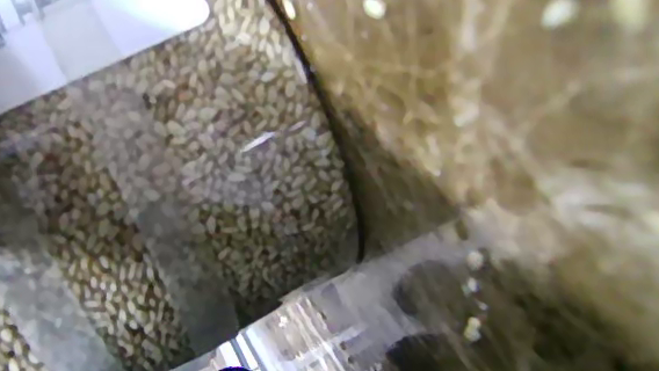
[request] Distance, pixel (411, 60) to pixel (521, 205) in millimeters?
[reply] 19
[request] Could you estimate how far pixel (56, 88) is from the camera in millimeters?
[reply] 87
[request] distance camera pixel (116, 334)
Report lengths in millimeters.
[reply] 96
[request] Along the viewing direction, how far away is pixel (93, 7) in millimeters?
[reply] 92
[request] is pixel (411, 60) closer than 100 millimeters to the camera
Reply YES or NO.
[reply] YES
